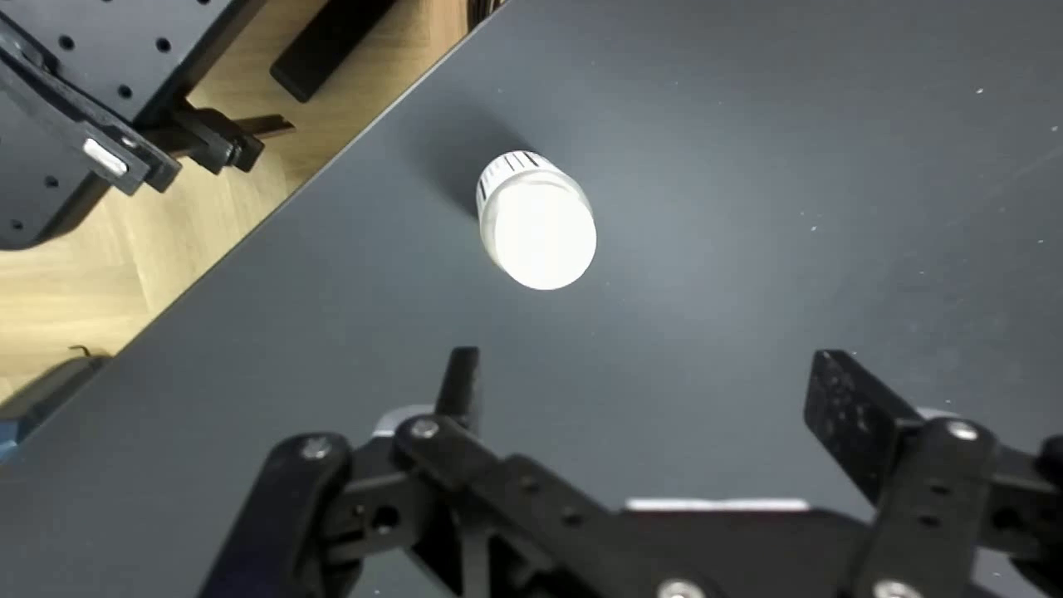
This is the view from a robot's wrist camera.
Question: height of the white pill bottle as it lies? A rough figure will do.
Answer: 111 mm.

